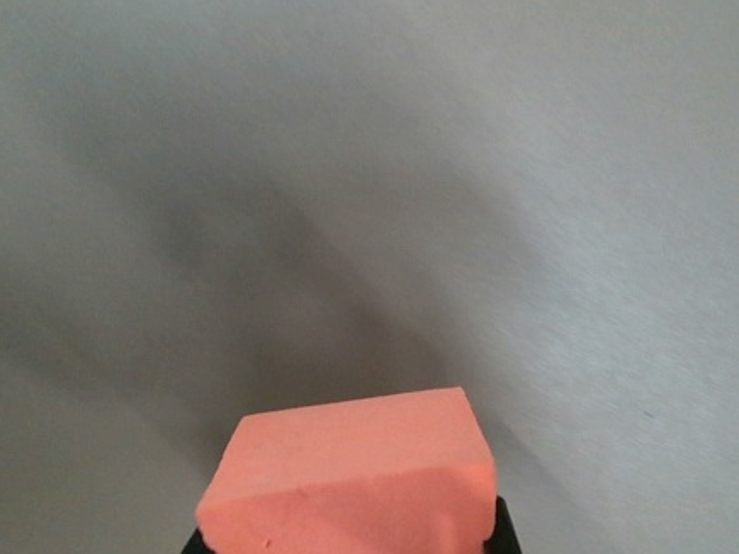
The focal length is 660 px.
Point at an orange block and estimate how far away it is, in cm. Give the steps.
Location: (344, 514)
Endpoints: (206, 540), (485, 540)
Size in the image = 485 − 206 = 279 px
Physical size ≈ 5.6 cm
Depth = focal length × physical size / size in the image = 660 × 5.6 / 279 = 13.2 cm
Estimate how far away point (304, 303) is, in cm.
20.9
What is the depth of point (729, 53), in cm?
19.4
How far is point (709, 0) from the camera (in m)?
0.193
